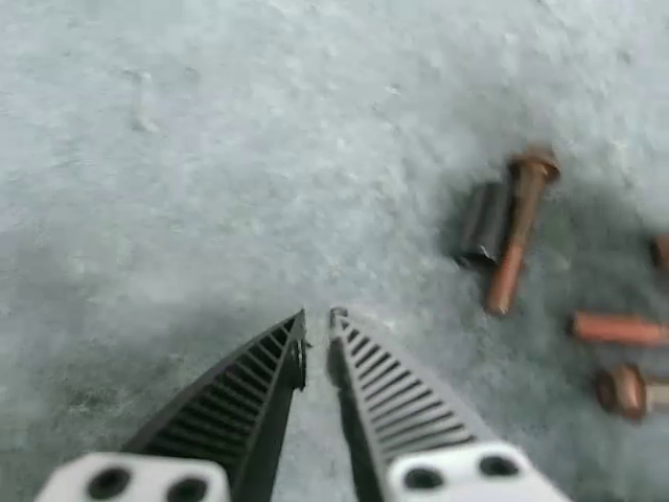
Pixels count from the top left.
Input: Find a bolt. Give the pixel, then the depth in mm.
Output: column 517, row 231, 184 millimeters
